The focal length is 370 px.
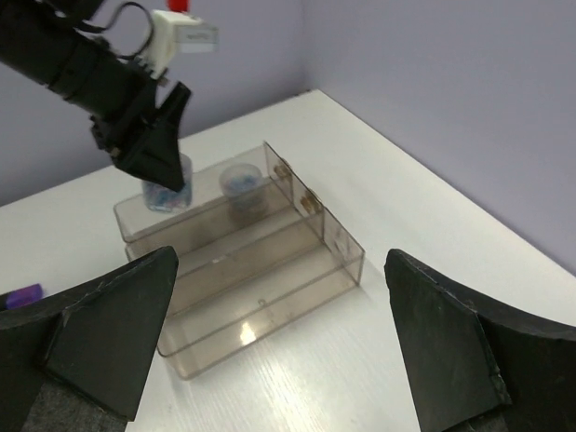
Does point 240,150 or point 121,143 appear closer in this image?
point 121,143

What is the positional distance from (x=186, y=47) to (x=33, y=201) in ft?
1.405

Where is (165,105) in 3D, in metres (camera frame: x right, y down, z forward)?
(-0.112, -0.101, 0.333)

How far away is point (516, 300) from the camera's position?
40.4 centimetres

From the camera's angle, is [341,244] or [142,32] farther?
[142,32]

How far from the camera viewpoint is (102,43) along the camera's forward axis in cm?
29.3

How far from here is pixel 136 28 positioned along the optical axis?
0.559 meters

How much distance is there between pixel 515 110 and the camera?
0.401 metres

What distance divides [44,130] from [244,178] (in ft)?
1.138

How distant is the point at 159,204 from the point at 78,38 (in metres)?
0.186

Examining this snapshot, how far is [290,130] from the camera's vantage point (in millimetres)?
656

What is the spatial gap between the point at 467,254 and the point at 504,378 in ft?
1.402

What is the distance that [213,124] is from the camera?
2.405 feet

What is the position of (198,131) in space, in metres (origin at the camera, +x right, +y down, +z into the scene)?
(-0.177, -0.167, 0.724)

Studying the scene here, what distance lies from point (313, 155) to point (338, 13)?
0.790ft

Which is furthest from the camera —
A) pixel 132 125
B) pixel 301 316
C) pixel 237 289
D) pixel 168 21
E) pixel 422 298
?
pixel 237 289

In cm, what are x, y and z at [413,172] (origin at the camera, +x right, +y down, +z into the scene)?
(19.3, -6.6, 55.8)

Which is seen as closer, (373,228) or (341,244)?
(341,244)

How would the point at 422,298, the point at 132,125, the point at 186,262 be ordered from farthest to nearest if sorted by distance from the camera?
the point at 186,262
the point at 132,125
the point at 422,298

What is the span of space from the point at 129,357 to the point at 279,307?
1.043 feet

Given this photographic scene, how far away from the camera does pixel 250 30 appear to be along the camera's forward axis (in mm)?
655

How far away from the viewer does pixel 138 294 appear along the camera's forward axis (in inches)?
4.56

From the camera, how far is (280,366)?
1.239 feet
